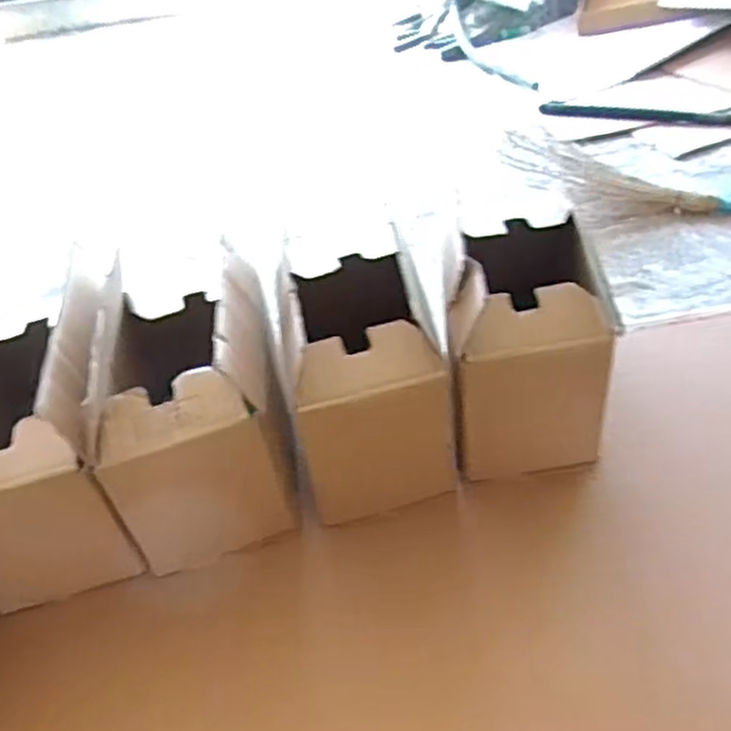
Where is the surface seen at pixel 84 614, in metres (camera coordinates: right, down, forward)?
(-0.250, 0.222, 0.658)

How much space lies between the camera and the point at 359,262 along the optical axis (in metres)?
0.70

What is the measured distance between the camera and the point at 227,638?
2.234ft

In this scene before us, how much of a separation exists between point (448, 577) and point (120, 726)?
31.7 centimetres

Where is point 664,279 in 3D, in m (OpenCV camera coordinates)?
(0.852, -0.245, 2.106)

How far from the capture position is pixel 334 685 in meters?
0.67

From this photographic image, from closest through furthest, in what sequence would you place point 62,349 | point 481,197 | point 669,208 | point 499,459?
point 62,349 < point 499,459 < point 481,197 < point 669,208

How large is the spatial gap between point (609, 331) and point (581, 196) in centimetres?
191.6

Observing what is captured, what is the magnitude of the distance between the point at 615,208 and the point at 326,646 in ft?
6.69

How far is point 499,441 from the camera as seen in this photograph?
66.7 cm

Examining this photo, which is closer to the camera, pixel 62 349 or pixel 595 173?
pixel 62 349

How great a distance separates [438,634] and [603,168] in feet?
6.88

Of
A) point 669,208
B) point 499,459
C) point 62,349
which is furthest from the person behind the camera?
point 669,208

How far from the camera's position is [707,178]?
2.48 m

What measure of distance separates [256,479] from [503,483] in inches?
9.43

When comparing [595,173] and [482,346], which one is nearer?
[482,346]

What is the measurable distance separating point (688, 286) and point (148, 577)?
184.0 centimetres

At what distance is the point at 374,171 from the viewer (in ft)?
8.37

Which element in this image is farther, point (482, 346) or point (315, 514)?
point (315, 514)

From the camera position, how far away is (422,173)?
2.44 metres

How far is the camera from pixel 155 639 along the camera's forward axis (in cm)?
67.1

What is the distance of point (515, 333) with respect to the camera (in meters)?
0.60

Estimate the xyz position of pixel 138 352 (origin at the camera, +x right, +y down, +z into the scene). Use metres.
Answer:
(-0.212, -0.012, 0.689)
